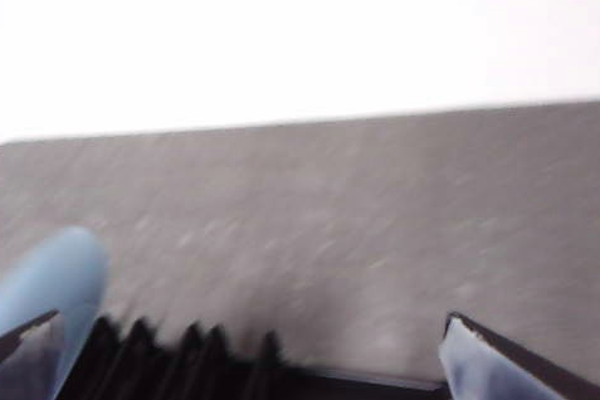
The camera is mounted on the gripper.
does the gripper need to shift left to line up with the blue plate at pixel (x=43, y=281)
Answer yes or no. Answer: Yes
what is distance of the rack at pixel (x=220, y=394) to the camera Answer: Approximately 50.8 centimeters
Up or down in my own frame, to aim at the rack at pixel (x=220, y=394)? Answer: Down
How far forward, along the gripper's axis, is the blue plate at pixel (x=43, y=281) from the tips of the jaws? Answer: Approximately 27.0 centimeters
Could you work out how far sideways the hand has to go to line up with the rack at pixel (x=220, y=394)? Answer: 3.0 centimeters left
